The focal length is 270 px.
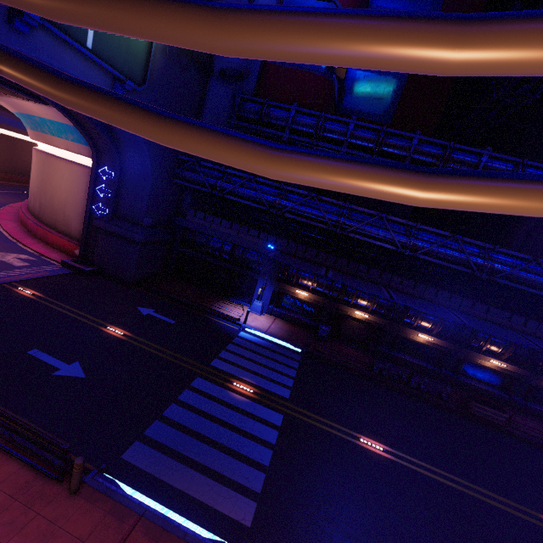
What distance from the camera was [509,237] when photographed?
26297mm

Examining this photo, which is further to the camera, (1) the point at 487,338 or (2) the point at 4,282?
(1) the point at 487,338

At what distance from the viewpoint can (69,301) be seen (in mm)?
16656

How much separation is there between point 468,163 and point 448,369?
626 inches

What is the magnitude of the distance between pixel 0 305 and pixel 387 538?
2001 centimetres

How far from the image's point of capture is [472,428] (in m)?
16.4

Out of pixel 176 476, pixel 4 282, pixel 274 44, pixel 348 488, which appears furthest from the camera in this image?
pixel 4 282

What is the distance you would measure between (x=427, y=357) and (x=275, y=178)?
83.2 ft

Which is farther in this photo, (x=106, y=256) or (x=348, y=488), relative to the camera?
(x=106, y=256)

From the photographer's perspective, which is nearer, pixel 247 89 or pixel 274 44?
pixel 274 44

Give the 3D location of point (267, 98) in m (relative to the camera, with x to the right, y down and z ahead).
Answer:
(-0.35, -15.90, 25.00)

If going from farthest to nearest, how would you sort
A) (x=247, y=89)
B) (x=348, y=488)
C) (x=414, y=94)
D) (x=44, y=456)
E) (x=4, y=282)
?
(x=414, y=94) → (x=247, y=89) → (x=4, y=282) → (x=348, y=488) → (x=44, y=456)

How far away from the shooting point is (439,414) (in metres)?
16.8

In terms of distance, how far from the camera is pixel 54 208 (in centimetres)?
2441

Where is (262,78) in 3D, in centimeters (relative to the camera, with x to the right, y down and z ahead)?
(-82, -1766, 2484)

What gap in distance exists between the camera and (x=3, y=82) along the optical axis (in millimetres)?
15055

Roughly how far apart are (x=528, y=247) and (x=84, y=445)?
3618cm

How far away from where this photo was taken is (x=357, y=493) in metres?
9.98

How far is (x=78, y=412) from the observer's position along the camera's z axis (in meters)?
9.77

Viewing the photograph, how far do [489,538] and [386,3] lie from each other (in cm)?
4237

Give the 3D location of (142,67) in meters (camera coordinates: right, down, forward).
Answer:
(-7.46, -11.84, 15.76)

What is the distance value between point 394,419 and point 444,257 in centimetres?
1113

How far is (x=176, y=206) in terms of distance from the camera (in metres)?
24.4
